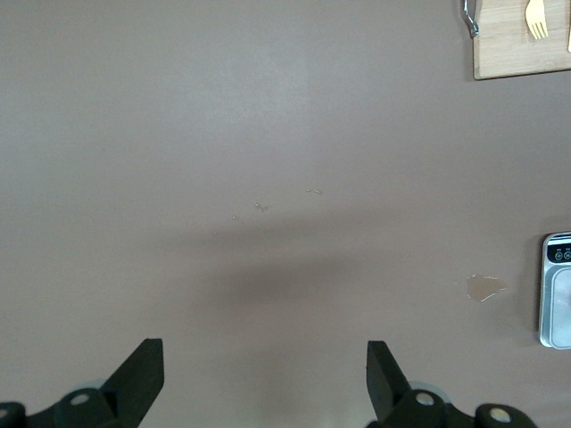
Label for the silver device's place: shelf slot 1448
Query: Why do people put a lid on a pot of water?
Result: So it boils faster
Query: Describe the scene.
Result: Two black gripper fingers reach in from the bottom of the view over a mostly bare, greyish surface. A wooden board with a metal handle and a light-coloured fork on it is partly visible at the top right, and a silver device with a dark panel is cut off at the right edge. There is a small puddle of liquid near the device and a few tiny droplets near the middle.
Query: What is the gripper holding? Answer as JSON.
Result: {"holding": null}
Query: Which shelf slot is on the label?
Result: Slot 1448
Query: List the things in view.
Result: A wooden board with a metal handle, a light-coloured fork, a silver device with a dark panel, a small puddle, a few droplets and two black gripper fingers.
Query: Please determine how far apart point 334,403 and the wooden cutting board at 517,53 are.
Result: About 25.1 inches
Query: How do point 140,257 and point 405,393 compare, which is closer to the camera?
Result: Point 405,393
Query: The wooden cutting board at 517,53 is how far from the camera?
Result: About 19.7 inches
